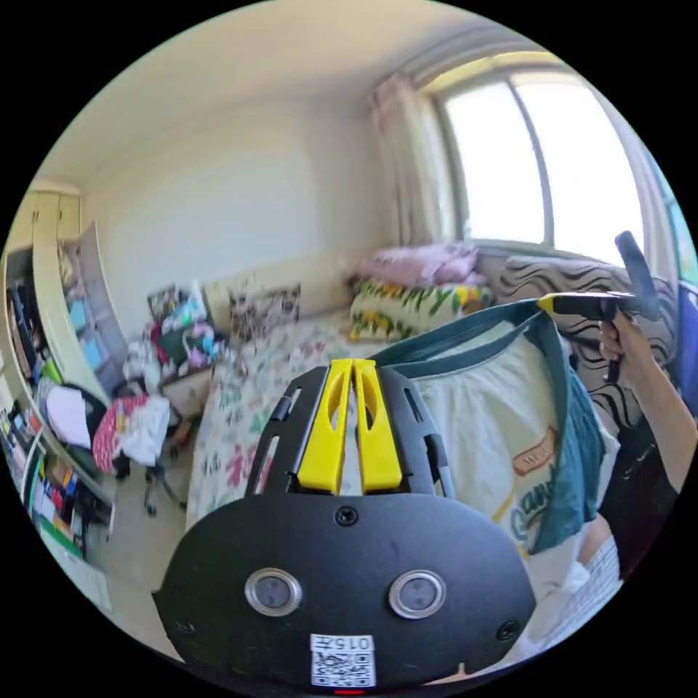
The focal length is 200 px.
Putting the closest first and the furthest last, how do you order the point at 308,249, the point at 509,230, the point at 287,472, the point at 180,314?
the point at 287,472 < the point at 509,230 < the point at 180,314 < the point at 308,249

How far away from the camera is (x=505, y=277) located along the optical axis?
3.235 feet

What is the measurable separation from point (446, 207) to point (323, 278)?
139.1cm

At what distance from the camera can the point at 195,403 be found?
4.833 ft

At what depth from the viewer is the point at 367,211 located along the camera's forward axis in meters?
2.030

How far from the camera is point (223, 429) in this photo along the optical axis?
0.873 m

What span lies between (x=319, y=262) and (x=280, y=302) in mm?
631

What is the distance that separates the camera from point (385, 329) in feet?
4.741

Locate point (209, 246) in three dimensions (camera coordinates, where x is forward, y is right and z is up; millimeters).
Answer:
(1630, -1495, 1135)

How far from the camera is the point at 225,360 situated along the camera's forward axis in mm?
1490

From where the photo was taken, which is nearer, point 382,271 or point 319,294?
point 382,271

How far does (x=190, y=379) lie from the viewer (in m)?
1.401

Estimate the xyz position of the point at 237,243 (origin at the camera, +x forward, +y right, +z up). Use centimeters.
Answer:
(172.5, -120.1, 115.0)

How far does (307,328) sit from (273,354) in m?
0.373

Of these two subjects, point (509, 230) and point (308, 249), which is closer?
point (509, 230)

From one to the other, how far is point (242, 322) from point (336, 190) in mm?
1740

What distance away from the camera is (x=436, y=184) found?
4.404ft

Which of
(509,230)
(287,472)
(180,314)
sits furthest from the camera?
(180,314)

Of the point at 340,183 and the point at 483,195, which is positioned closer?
the point at 483,195

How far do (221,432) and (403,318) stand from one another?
4.196ft

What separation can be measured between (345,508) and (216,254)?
242.3 cm

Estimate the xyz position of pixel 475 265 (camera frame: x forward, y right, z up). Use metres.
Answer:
(1.284, 0.903, 0.669)

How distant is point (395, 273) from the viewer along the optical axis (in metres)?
1.402
